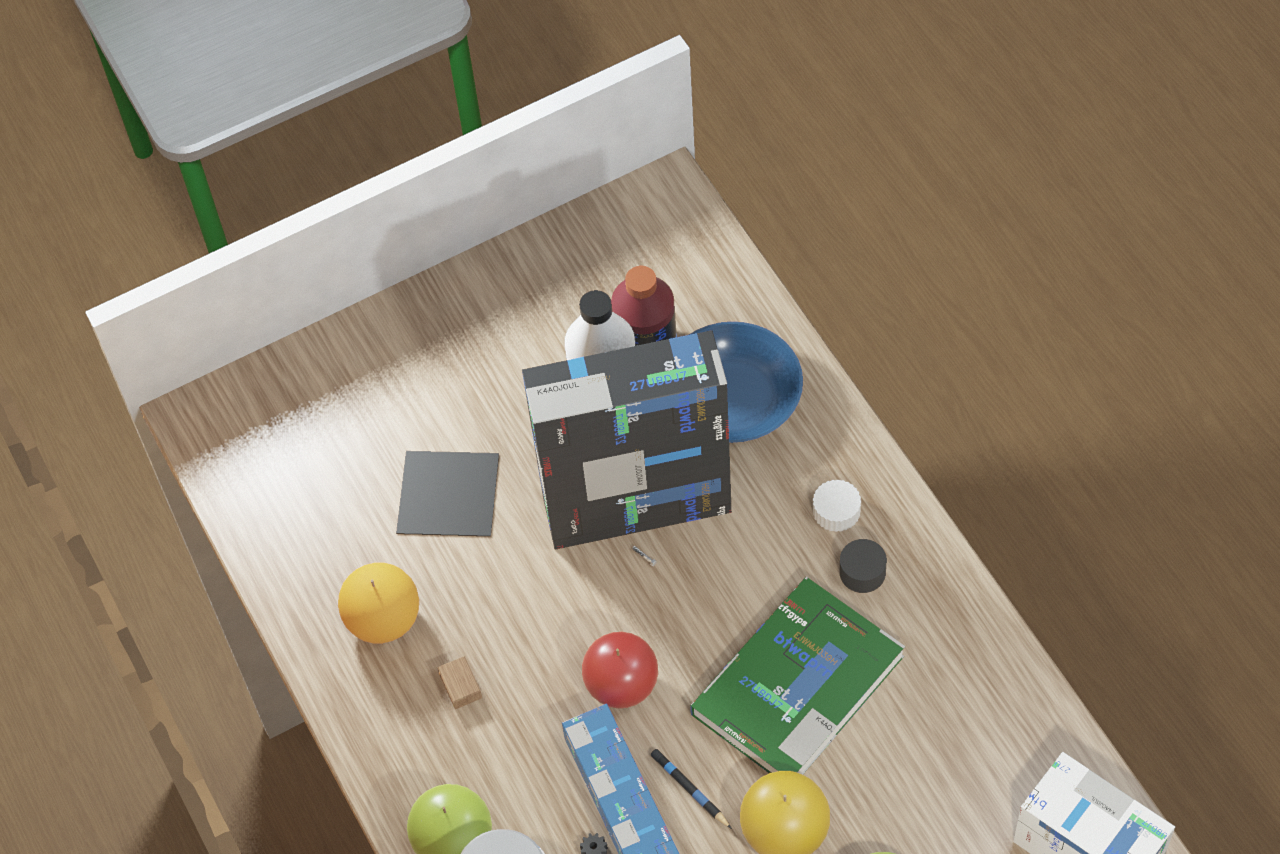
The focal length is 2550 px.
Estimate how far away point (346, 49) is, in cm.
325.4
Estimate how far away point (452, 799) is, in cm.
226.5
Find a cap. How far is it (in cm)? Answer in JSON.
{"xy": [863, 565], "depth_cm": 241.1}
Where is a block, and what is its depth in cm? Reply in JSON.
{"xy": [459, 682], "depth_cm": 238.0}
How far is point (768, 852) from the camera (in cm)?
225.1
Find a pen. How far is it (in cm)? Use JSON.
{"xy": [689, 787], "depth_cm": 232.4}
